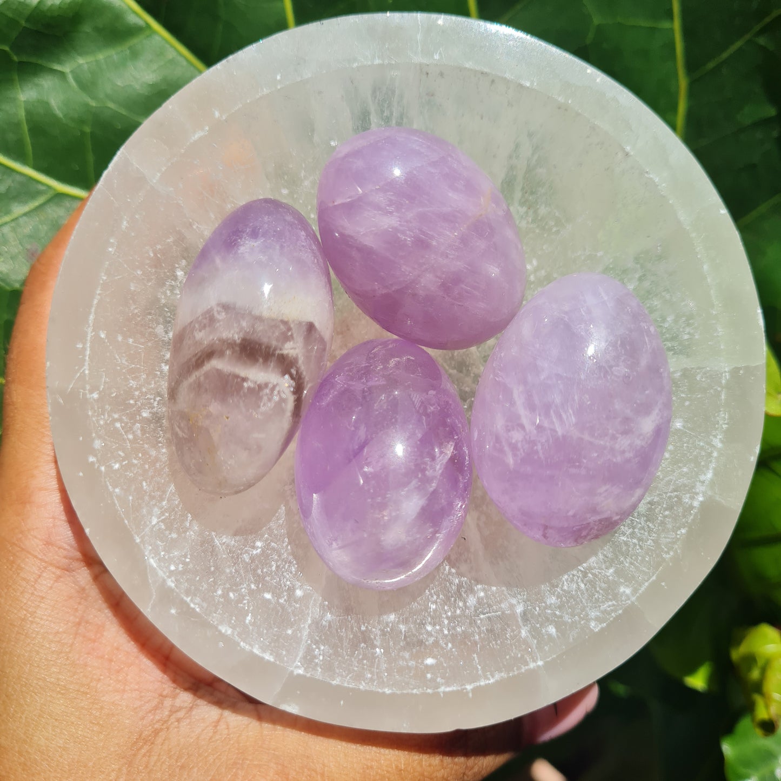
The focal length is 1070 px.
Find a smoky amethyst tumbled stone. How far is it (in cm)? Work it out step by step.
Position in the image: (247, 346)
Edge pixels: (215, 491), (278, 201)
Size in pixels = √((278 − 215)² + (491 − 201)²) = 297 px
Physical size ≈ 4.8 cm
Depth = focal length × physical size / size in pixels = 1070 × 4.8 / 297 = 17.3 cm
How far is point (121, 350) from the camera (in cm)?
18.2
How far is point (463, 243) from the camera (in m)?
0.17
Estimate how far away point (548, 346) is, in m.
0.17
